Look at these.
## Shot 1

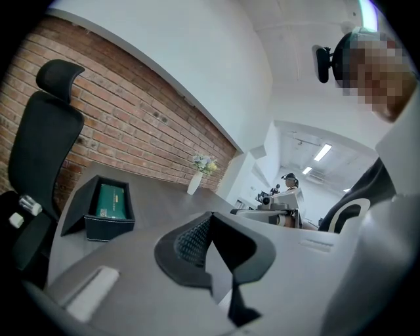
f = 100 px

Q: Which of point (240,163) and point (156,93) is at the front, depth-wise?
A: point (156,93)
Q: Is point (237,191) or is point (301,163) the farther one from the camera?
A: point (301,163)
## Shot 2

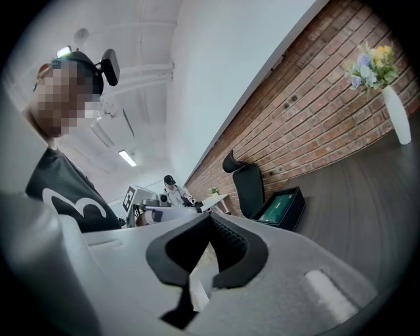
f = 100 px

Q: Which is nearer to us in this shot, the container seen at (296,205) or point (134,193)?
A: point (134,193)
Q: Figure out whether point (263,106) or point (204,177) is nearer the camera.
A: point (263,106)
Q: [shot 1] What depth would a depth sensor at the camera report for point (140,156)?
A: 58.4 cm
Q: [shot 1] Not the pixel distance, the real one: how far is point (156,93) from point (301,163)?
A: 490.0 cm
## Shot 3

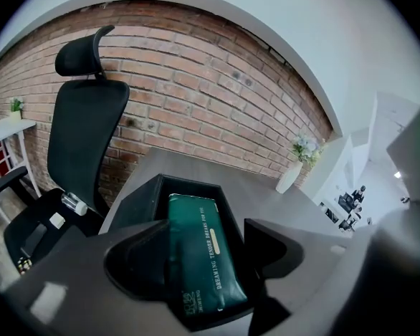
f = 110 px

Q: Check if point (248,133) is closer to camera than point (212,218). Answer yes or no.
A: no
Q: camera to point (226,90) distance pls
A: 40.8 cm
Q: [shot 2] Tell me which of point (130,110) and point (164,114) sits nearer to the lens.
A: point (130,110)
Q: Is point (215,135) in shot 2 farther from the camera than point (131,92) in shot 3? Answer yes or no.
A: yes
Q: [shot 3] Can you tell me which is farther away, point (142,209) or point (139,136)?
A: point (139,136)
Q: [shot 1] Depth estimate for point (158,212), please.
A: 40.0 cm
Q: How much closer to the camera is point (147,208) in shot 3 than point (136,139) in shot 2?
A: 213.2 cm
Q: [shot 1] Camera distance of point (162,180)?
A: 76.0 cm
